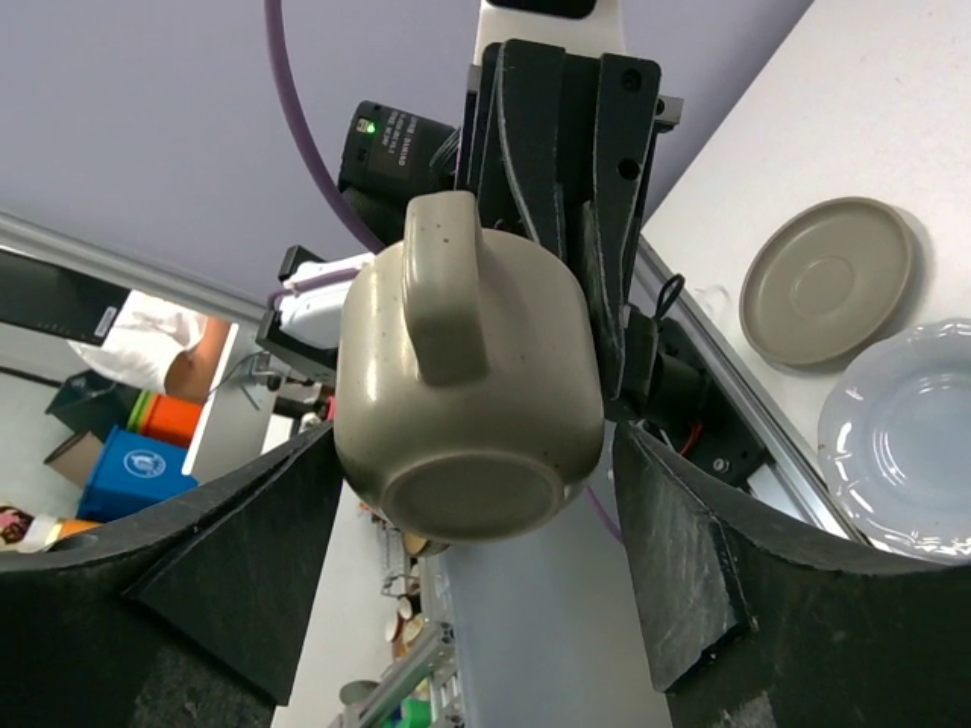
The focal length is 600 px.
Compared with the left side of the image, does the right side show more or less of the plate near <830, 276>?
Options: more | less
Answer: more
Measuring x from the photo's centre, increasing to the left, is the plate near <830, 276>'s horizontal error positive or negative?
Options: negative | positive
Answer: negative
